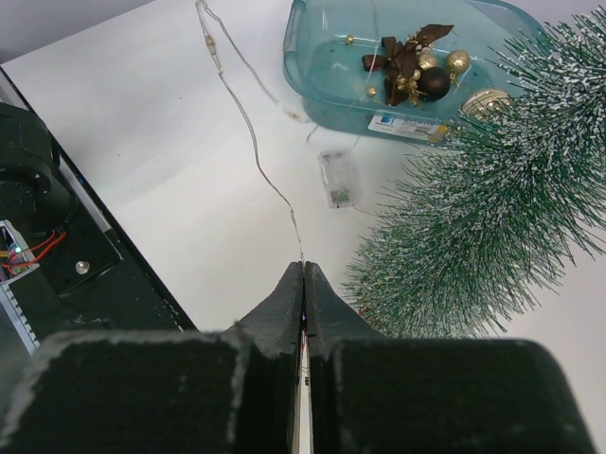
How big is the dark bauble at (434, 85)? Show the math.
Real size ≈ 4.7 cm
Endpoints: (434, 67), (434, 100)
Size in pixels = 100 − 67 = 33 px
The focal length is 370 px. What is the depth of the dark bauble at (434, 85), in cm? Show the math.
Depth = focal length × real size / size in pixels = 370 × 4.7 / 33 = 52.7 cm
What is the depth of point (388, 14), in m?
0.571
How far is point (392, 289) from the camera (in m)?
0.304
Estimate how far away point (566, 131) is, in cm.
17.2
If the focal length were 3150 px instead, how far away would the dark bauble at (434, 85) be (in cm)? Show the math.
Depth = focal length × real size / size in pixels = 3150 × 4.7 / 33 = 448.6 cm
